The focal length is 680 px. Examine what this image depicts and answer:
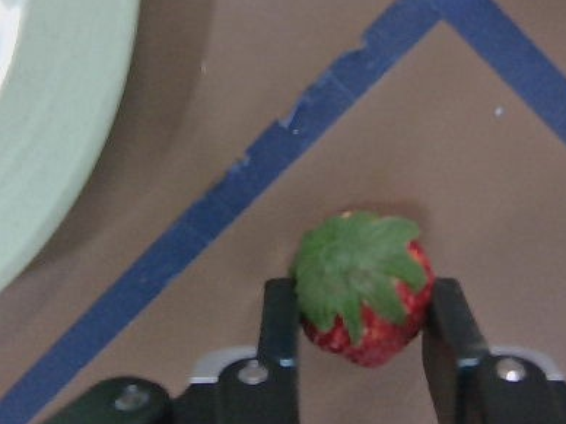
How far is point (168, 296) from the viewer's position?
0.168 metres

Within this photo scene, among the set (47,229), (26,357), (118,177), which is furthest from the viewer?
(26,357)

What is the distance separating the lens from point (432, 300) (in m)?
0.147

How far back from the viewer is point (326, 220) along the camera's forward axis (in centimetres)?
15.4

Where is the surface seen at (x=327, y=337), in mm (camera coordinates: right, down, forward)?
(9, 26, 144)

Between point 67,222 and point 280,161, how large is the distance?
5.3cm

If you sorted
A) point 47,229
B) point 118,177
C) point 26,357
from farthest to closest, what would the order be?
1. point 26,357
2. point 118,177
3. point 47,229

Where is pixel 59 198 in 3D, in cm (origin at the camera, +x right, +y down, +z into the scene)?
(-4.4, -0.3, 13.6)

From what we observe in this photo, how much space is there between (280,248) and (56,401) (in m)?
0.074

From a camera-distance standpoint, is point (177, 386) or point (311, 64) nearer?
point (311, 64)

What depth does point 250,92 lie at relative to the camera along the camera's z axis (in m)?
0.149

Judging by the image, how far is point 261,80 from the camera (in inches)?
5.80

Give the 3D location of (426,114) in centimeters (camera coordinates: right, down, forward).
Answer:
(3.1, -2.1, 14.6)

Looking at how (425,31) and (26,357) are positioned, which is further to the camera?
(26,357)

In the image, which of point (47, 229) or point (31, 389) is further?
point (31, 389)

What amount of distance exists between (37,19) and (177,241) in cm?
5.8

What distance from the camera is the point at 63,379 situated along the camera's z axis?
18.0 centimetres

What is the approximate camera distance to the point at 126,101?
6.02 inches

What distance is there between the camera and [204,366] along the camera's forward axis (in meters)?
0.121

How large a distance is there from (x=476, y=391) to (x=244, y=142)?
0.072 m

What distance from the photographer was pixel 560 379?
0.118 metres

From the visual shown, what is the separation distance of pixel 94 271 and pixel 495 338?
97mm
